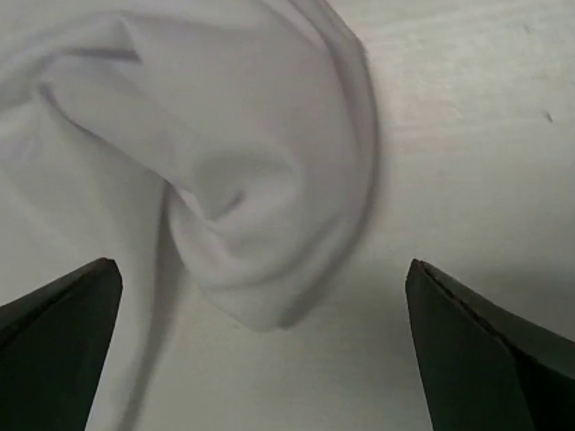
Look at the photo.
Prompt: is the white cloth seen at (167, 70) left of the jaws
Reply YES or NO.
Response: YES.

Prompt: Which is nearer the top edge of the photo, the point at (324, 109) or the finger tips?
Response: The point at (324, 109).

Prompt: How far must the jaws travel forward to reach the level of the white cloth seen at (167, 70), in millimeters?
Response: About 79 millimeters.

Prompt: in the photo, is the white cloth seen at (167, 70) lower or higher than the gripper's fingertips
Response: Higher.

